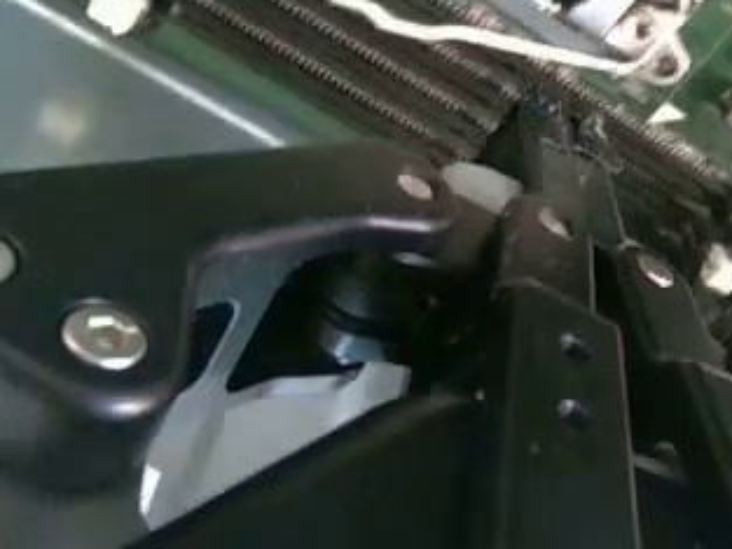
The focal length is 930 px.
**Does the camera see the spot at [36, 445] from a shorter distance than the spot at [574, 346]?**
yes

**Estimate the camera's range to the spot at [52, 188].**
8.5 cm

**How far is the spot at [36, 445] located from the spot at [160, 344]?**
1.1 cm

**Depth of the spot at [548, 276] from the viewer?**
10.5 cm

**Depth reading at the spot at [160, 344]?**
7.5 cm

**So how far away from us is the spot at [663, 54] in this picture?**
19.7 cm

